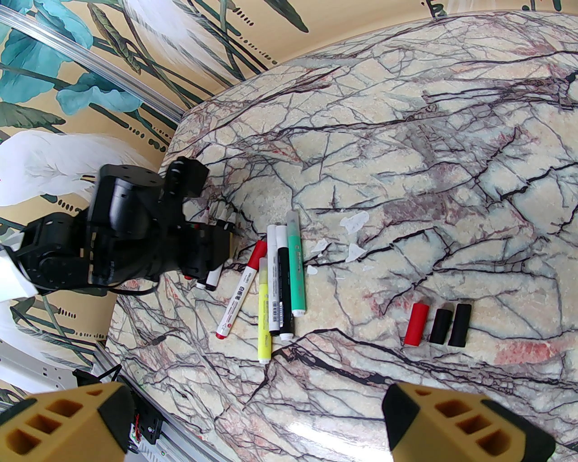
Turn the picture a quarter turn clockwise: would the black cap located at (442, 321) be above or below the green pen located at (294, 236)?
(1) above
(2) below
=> 2
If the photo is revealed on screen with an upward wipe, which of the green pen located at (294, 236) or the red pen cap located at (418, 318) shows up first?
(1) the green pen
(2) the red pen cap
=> 2
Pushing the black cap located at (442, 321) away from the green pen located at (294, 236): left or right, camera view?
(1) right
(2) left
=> 1
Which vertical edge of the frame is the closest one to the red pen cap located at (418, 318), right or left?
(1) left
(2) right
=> 2
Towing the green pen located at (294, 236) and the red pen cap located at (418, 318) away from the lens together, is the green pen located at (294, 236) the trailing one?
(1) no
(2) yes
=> 1
